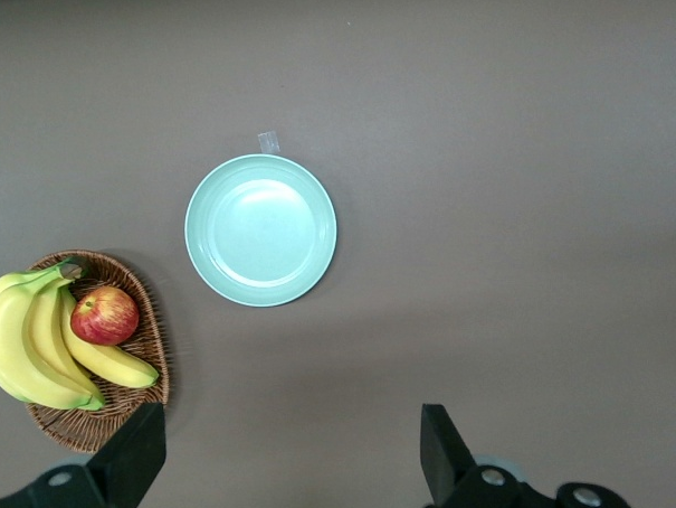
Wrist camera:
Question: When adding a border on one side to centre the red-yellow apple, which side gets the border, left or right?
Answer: left

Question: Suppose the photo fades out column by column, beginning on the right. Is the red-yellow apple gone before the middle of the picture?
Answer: no

